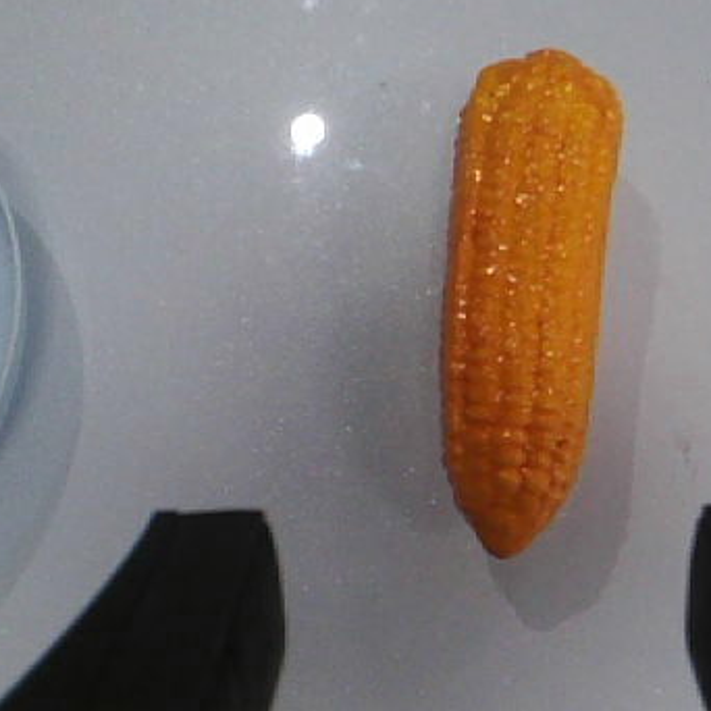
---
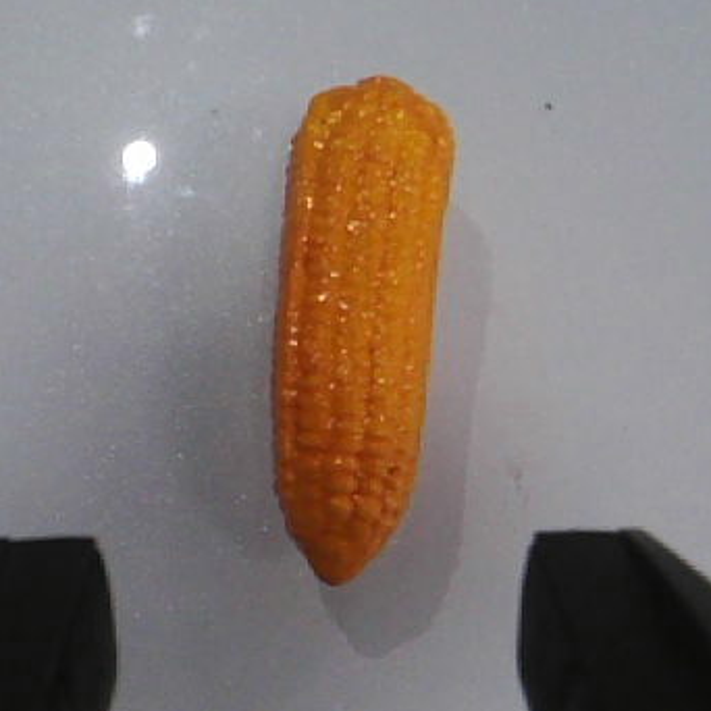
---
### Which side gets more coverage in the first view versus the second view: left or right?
left

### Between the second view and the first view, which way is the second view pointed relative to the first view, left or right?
right

